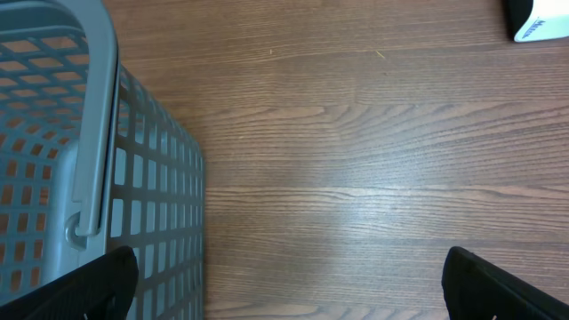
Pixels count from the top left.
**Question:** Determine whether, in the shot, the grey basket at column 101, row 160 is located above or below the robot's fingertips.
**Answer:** Above.

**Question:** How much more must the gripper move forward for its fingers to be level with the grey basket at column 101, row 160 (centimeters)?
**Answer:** 7 cm.

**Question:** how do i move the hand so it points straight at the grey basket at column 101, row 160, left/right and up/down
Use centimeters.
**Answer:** 10 cm to the left and 0 cm up.

